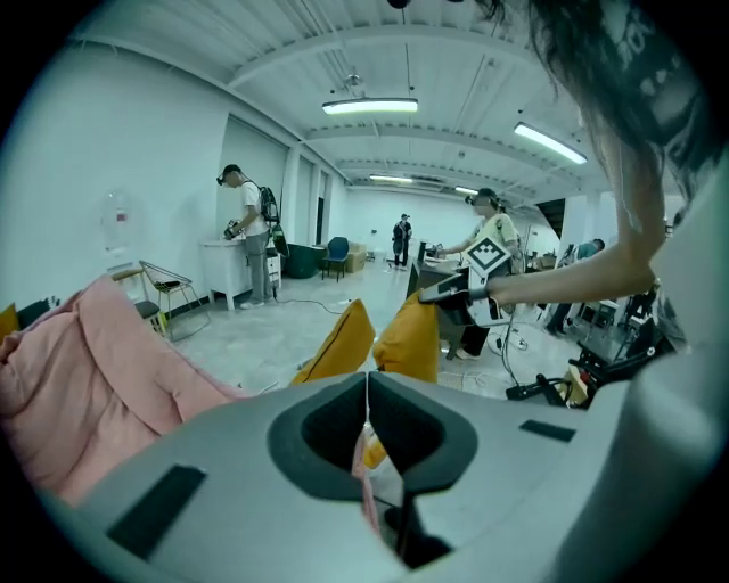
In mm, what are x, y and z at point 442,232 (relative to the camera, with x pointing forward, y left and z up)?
(4778, -2345, 1721)

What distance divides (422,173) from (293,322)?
4447mm

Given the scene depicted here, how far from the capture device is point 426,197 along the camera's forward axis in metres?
4.584

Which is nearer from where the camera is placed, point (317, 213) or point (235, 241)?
point (235, 241)

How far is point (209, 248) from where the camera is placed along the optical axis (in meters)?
1.516

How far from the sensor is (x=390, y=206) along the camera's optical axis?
192.11 inches

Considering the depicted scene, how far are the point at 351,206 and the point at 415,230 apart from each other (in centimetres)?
212.2

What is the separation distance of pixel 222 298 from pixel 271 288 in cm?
72.1

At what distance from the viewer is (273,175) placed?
2.540 m

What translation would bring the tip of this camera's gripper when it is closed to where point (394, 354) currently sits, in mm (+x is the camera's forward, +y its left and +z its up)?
(181, -45, -63)

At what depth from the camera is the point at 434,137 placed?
2144mm

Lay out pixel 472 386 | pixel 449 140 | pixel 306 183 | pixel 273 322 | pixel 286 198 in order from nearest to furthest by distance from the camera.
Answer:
pixel 472 386, pixel 273 322, pixel 449 140, pixel 286 198, pixel 306 183

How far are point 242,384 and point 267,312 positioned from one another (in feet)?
3.344

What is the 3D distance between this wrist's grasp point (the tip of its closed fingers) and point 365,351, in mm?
783

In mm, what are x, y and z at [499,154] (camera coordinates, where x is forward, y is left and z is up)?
(1949, -2242, 2263)

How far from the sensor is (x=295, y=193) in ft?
10.103

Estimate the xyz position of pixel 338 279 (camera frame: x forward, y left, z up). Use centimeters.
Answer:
(327.4, 50.5, 19.5)

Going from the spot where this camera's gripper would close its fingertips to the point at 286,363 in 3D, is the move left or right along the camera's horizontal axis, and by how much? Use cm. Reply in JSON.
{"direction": "left", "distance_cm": 58.8}

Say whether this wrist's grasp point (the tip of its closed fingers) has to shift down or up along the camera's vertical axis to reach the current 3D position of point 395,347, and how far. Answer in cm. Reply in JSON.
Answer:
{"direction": "down", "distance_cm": 5.1}

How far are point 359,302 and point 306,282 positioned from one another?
2406 mm

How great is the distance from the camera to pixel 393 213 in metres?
4.917

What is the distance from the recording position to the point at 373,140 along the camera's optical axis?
109.54 inches

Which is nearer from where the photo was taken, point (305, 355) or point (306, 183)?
point (305, 355)

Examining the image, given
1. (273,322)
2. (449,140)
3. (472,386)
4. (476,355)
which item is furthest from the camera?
(449,140)

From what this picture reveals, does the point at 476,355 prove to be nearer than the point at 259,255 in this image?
Yes

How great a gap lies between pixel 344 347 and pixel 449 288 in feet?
1.629

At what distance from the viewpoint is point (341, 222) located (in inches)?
201.88
